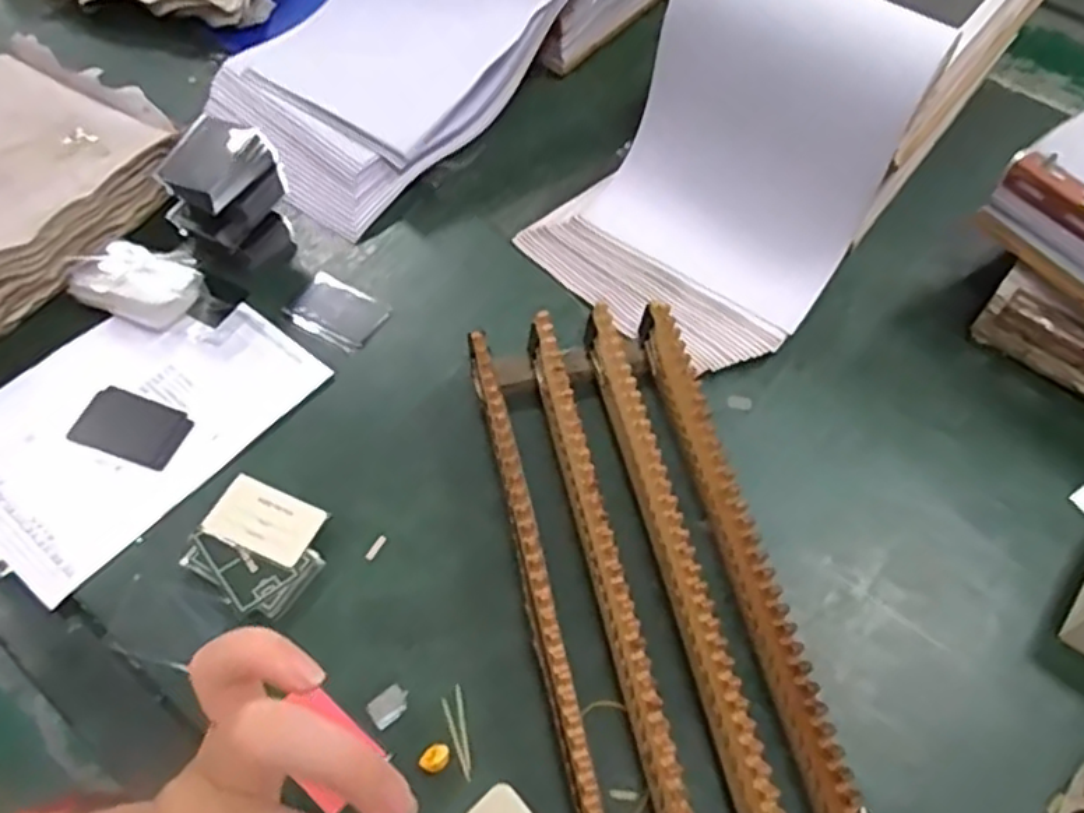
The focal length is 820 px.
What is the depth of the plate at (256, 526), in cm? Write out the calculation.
Endpoints: (216, 502), (310, 545)
Actual size ≈ 8.4 cm
Apparent size = √((310 − 216)² + (545 − 502)²) = 103 px
Distance = focal length × actual size ÷ apparent size = 820 × 8.4 ÷ 103 = 66.9 cm
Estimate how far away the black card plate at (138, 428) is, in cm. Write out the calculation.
Endpoints: (83, 410), (181, 445)
Actual size ≈ 9.5 cm
Apparent size = √((181 − 83)² + (445 − 410)²) = 104 px
Distance = focal length × actual size ÷ apparent size = 820 × 9.5 ÷ 104 = 74.9 cm
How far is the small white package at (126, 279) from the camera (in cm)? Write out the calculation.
Endpoints: (79, 258), (196, 302)
Actual size ≈ 12.0 cm
Apparent size = √((196 − 79)² + (302 − 258)²) = 125 px
Distance = focal length × actual size ÷ apparent size = 820 × 12.0 ÷ 125 = 78.7 cm
